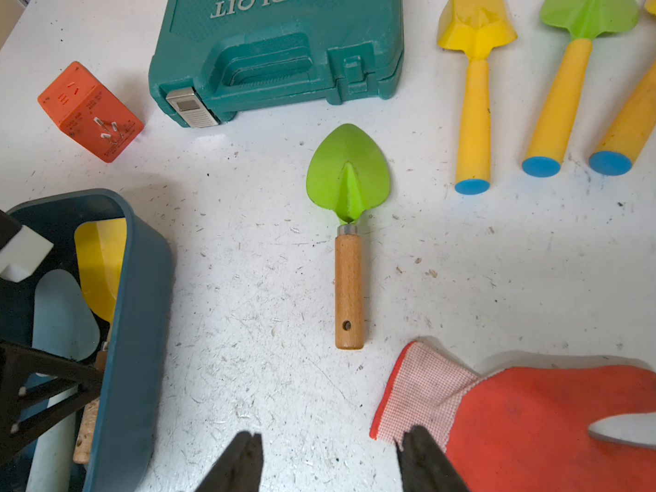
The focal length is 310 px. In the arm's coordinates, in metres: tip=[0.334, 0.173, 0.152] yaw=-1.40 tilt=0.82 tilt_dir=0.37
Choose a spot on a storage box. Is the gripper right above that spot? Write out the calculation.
Storage box: at (244, 54)
Going straight down, the gripper lands at: (367, 415)
Error right in the picture ≈ -0.101 m
Error up in the picture ≈ 0.296 m
Picture right, in the arm's axes = (cos(yaw), sin(yaw)) = (cos(-1.40), sin(-1.40)) = (0.170, -0.985)
Picture up, in the arm's axes = (-sin(yaw), cos(yaw)) = (0.985, 0.170)
Move = error right × picture right + error up × picture up = -0.101 × (0.170, -0.985) + 0.296 × (0.985, 0.170) = (0.274, 0.150) m
Goal = tip + move = (0.334, 0.173) + (0.274, 0.150) = (0.608, 0.323) m
Distance to move = √(0.274² + 0.150²) = 0.312 m
Lined up (within 0.02 m)? 0.312 ≥ 0.02, so no
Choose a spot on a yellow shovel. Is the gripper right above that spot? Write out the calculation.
Yellow shovel: at (627, 140)
Going straight down, the gripper lands at: (367, 415)
Error right in the picture ≈ 0.189 m
Error up in the picture ≈ 0.170 m
Picture right, in the arm's axes = (cos(yaw), sin(yaw)) = (cos(-1.40), sin(-1.40)) = (0.170, -0.985)
Picture up, in the arm's axes = (-sin(yaw), cos(yaw)) = (0.985, 0.170)
Move = error right × picture right + error up × picture up = 0.189 × (0.170, -0.985) + 0.170 × (0.985, 0.170) = (0.200, -0.157) m
Goal = tip + move = (0.334, 0.173) + (0.200, -0.157) = (0.534, 0.016) m
Distance to move = √(0.200² + (-0.157)²) = 0.254 m
Lined up (within 0.02 m)? 0.254 ≥ 0.02, so no
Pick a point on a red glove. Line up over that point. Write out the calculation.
Red glove: at (559, 485)
Going straight down, the gripper lands at: (367, 415)
Error right in the picture ≈ 0.109 m
Error up in the picture ≈ -0.031 m
Picture right, in the arm's axes = (cos(yaw), sin(yaw)) = (cos(-1.40), sin(-1.40)) = (0.170, -0.985)
Picture up, in the arm's axes = (-sin(yaw), cos(yaw)) = (0.985, 0.170)
Move = error right × picture right + error up × picture up = 0.109 × (0.170, -0.985) + (-0.031) × (0.985, 0.170) = (-0.012, -0.113) m
Goal = tip + move = (0.334, 0.173) + (-0.012, -0.113) = (0.322, 0.060) m
Distance to move = √((-0.012)² + (-0.113)²) = 0.114 m
Lined up already (within 0.02 m)? 0.114 ≥ 0.02, so no
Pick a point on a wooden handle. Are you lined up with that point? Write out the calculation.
Wooden handle: at (349, 246)
Going straight down, the gripper lands at: (367, 415)
Error right in the picture ≈ -0.006 m
Error up in the picture ≈ 0.111 m
Picture right, in the arm's axes = (cos(yaw), sin(yaw)) = (cos(-1.40), sin(-1.40)) = (0.170, -0.985)
Picture up, in the arm's axes = (-sin(yaw), cos(yaw)) = (0.985, 0.170)
Move = error right × picture right + error up × picture up = -0.006 × (0.170, -0.985) + 0.111 × (0.985, 0.170) = (0.108, 0.025) m
Goal = tip + move = (0.334, 0.173) + (0.108, 0.025) = (0.442, 0.198) m
Distance to move = √(0.108² + 0.025²) = 0.111 m
Lined up (within 0.02 m)? 0.111 ≥ 0.02, so no
